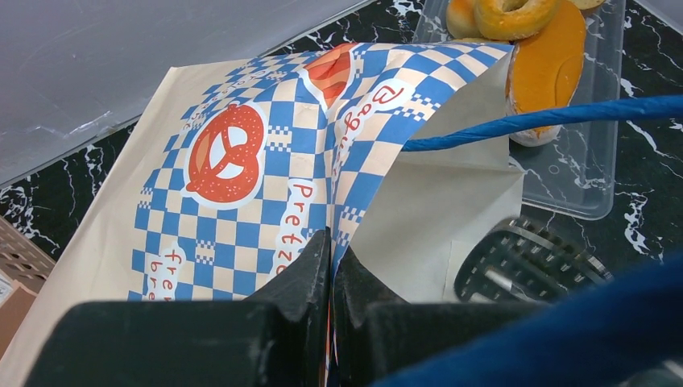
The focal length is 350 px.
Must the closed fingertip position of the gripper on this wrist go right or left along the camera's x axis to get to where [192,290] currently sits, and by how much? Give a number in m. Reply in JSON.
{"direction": "left", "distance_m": 0.069}

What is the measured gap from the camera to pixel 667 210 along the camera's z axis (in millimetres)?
354

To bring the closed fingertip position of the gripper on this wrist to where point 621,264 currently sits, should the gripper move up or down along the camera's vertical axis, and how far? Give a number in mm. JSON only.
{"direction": "down", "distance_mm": 47}

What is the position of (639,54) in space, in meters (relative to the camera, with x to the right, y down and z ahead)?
(0.378, -0.177, 0.428)

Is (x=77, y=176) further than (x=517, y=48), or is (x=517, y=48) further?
(x=77, y=176)

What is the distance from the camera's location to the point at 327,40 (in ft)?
1.591

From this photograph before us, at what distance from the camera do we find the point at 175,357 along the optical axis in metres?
0.031

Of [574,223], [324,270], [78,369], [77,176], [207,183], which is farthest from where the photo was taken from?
[77,176]

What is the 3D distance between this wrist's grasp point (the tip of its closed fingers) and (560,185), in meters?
0.336

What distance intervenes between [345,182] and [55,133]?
0.500 meters

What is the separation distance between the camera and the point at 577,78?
1.210 feet

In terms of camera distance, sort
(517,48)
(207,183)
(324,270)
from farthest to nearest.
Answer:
(517,48) > (207,183) > (324,270)

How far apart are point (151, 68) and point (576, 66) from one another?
19.90 inches

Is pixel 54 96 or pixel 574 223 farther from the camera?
pixel 54 96

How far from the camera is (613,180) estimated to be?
372mm

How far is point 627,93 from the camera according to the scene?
0.410 m

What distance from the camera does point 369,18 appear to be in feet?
1.619

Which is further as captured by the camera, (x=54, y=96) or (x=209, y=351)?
(x=54, y=96)

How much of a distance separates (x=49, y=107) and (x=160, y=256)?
38.0cm

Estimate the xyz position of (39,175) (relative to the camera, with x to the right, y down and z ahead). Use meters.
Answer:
(-0.384, -0.028, 0.445)

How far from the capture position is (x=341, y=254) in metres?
0.112

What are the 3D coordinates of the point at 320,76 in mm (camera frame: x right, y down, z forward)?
(-8, -59, 172)

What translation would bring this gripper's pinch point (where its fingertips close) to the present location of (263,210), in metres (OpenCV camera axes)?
(-0.032, -0.013, 0.015)

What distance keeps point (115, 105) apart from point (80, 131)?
58 millimetres

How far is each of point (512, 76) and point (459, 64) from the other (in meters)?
0.293

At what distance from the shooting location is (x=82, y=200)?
0.425 meters

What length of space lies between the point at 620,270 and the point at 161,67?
1.871 feet
